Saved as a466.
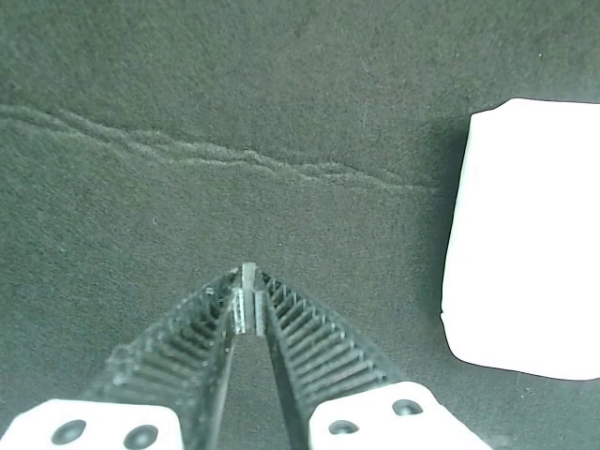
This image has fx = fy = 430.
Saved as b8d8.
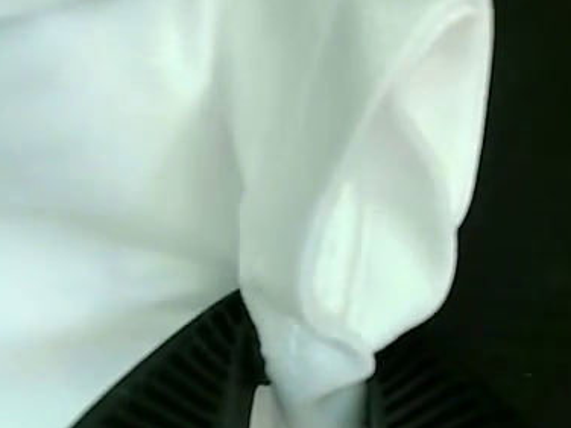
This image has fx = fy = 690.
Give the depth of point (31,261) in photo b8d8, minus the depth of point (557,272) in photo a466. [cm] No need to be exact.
-8 cm
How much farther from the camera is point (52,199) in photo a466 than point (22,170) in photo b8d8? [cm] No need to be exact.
7 cm
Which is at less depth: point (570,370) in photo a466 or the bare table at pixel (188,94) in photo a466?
the bare table at pixel (188,94) in photo a466
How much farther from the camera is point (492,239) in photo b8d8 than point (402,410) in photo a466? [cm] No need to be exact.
5 cm
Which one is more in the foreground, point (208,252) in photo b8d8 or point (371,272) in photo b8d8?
point (371,272) in photo b8d8
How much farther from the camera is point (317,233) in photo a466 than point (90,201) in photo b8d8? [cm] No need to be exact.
8 cm
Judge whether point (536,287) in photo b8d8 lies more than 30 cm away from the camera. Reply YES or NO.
NO
